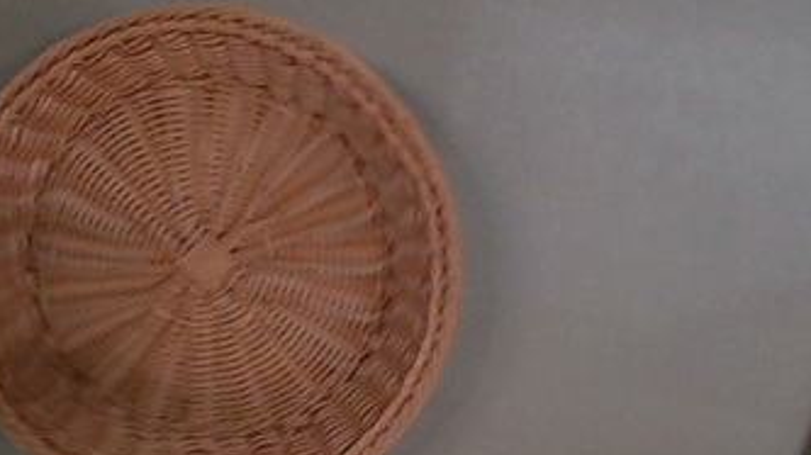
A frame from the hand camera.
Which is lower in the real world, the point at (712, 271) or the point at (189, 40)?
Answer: point at (712, 271)
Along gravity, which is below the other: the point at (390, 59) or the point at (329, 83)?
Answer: point at (390, 59)
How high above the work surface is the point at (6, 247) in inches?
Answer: 1
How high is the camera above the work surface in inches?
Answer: 22
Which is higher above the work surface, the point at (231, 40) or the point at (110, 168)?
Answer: point at (231, 40)
